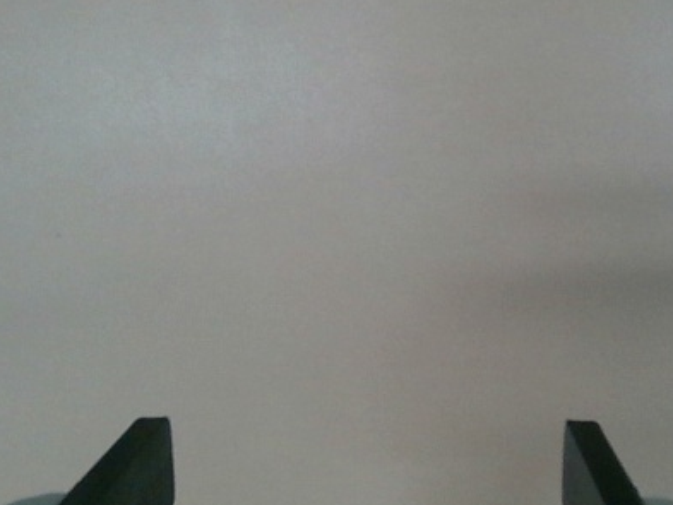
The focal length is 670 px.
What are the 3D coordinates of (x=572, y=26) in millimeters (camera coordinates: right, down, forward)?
(206, -198, 550)

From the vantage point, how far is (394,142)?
1.932 feet

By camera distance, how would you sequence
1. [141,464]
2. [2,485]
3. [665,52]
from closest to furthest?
[141,464] → [665,52] → [2,485]

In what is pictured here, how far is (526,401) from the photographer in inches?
24.23

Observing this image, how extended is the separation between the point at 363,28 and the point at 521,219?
0.221 meters

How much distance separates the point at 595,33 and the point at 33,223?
54.1 cm

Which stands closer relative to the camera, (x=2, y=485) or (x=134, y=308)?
(x=134, y=308)

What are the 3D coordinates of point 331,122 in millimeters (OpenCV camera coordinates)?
(-4, -117, 594)

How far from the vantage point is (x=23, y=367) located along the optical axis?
2.218 feet

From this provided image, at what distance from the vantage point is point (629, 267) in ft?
1.905

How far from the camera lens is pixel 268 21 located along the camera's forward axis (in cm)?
58.6

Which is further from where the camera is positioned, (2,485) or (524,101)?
(2,485)

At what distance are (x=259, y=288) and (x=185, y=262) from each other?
0.072 m

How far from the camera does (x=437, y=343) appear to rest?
24.27 inches

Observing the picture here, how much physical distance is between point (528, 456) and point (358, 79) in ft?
1.264

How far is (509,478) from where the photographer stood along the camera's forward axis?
2.071ft

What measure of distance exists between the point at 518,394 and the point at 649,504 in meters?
0.170

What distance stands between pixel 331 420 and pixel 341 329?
0.294ft

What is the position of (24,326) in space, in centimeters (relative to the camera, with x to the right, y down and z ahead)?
(-29.3, 6.8, 66.8)

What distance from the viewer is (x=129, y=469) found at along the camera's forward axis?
137 mm

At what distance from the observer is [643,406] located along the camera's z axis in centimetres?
60.2

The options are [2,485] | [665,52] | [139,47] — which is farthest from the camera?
[2,485]

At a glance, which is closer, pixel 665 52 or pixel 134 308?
pixel 665 52
